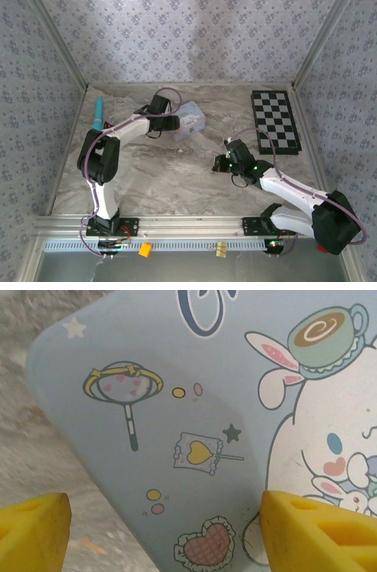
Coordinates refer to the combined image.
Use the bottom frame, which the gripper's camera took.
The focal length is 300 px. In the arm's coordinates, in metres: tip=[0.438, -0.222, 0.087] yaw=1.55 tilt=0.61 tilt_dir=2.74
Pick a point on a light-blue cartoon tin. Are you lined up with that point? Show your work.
Light-blue cartoon tin: at (230, 398)
Spot straight below the gripper: (162, 507)
Offset right in the picture ≈ 0.022 m
Offset up in the picture ≈ 0.035 m
Picture right, in the arm's axes = (cos(yaw), sin(yaw)) = (cos(1.55), sin(1.55)) = (0.021, 1.000)
Picture up, in the arm's axes = (-sin(yaw), cos(yaw)) = (-1.000, 0.021)
Move = offset right · picture right + offset up · picture up = 0.022 · (0.021, 1.000) + 0.035 · (-1.000, 0.021) = (-0.035, 0.023) m
New position = tip + move = (0.438, -0.222) + (-0.035, 0.023) = (0.403, -0.199) m
Length of the move = √((-0.035)² + 0.023²) = 0.042 m
Lined up (within 0.02 m)? 0.042 ≥ 0.02, so no
